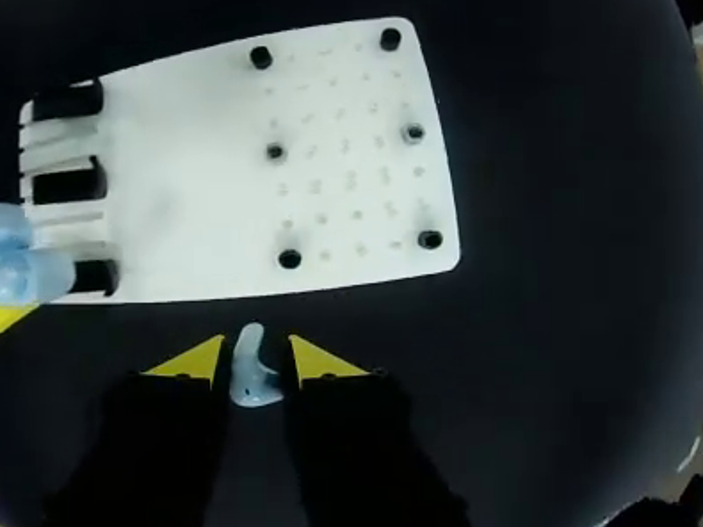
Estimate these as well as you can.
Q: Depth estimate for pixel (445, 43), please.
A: Approximately 0.213 m.
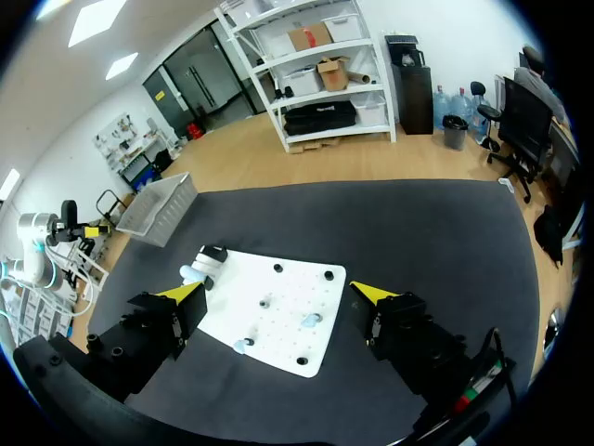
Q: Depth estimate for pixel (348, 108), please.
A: Approximately 1.617 m.
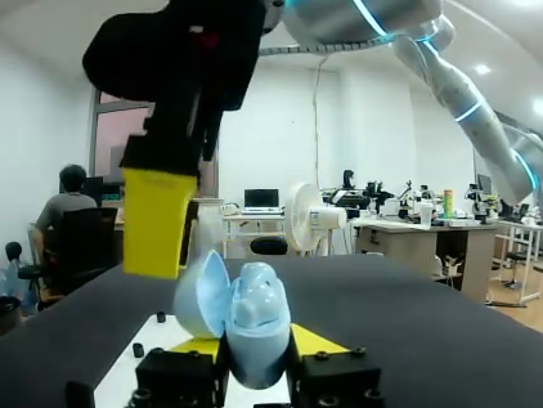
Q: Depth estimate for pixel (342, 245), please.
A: Approximately 2.475 m.
